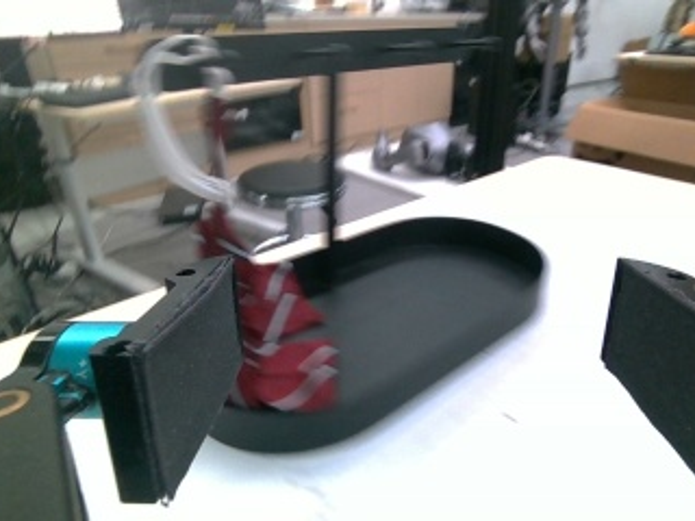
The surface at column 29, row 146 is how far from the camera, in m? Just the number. 2.360
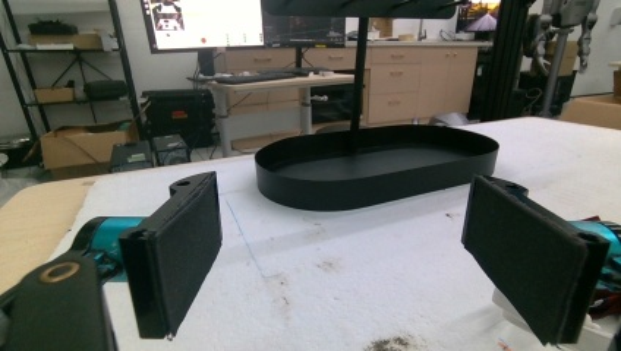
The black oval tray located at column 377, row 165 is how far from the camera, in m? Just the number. 0.404
